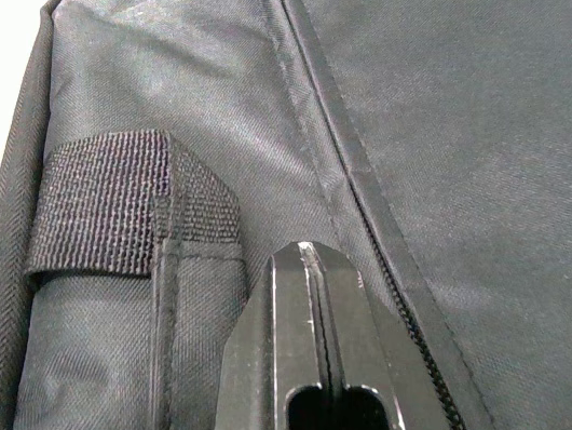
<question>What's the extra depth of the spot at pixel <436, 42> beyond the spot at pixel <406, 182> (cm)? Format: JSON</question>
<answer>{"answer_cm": 2.8}</answer>
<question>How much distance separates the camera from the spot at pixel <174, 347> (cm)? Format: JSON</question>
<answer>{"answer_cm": 8.1}</answer>
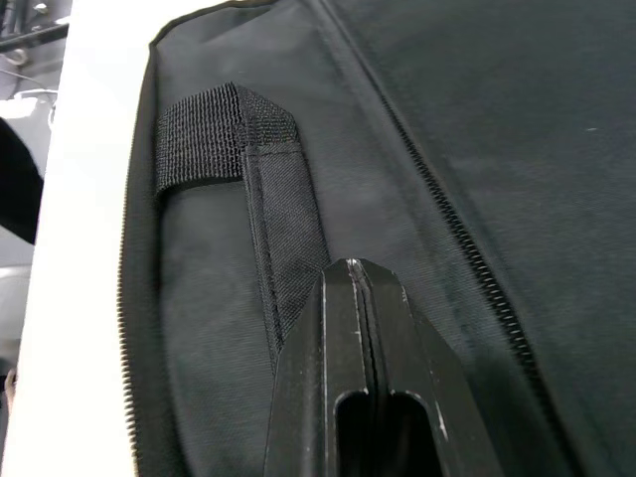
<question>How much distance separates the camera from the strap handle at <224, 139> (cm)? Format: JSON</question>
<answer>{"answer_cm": 13.0}</answer>
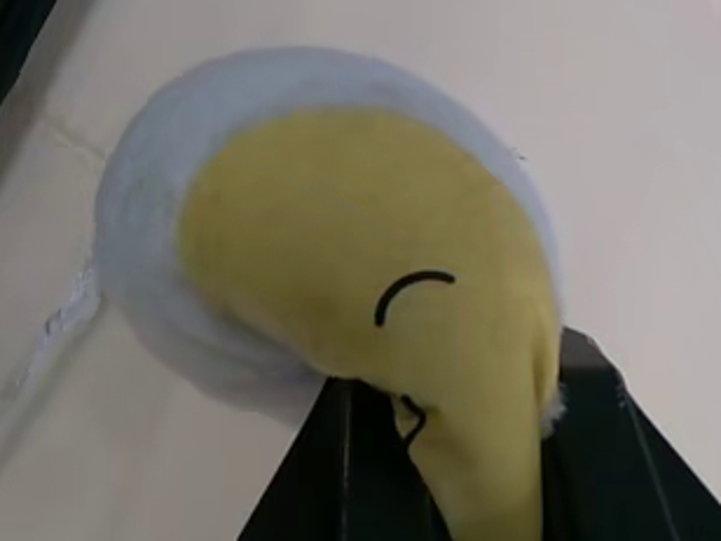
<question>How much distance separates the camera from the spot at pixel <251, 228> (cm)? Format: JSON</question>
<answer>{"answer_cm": 7.6}</answer>
